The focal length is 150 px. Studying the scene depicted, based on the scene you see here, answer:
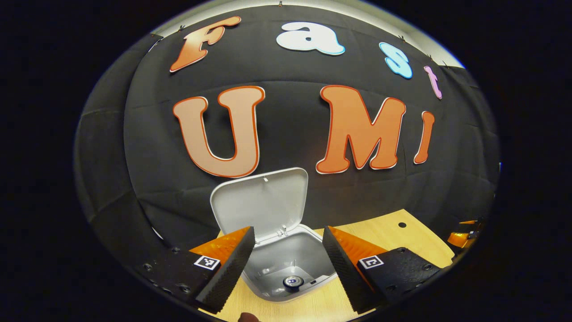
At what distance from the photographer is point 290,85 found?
0.353 m

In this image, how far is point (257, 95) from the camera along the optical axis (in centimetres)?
34.7

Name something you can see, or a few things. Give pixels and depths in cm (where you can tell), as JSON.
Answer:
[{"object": "can", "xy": [292, 281]}, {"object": "bin", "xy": [286, 264], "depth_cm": 38.5}]

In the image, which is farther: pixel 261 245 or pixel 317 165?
pixel 317 165

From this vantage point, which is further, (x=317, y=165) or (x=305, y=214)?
(x=305, y=214)

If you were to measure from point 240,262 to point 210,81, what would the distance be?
1.663 ft

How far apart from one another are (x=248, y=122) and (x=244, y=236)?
33.8 centimetres

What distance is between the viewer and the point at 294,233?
1.078 feet

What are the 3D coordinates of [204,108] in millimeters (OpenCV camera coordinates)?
(-251, -194, 360)

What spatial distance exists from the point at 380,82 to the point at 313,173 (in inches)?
17.52

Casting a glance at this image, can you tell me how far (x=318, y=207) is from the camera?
20.61 inches

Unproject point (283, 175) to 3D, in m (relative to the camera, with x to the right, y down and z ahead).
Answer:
(-0.006, 0.024, 0.269)

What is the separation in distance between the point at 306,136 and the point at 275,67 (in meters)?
0.257

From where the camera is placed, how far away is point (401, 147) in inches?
17.37

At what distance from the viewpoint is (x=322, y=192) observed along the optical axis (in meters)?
0.494

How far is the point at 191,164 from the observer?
427mm

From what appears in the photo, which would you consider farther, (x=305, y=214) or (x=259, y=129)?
(x=305, y=214)

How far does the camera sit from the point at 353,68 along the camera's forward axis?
13.00 inches
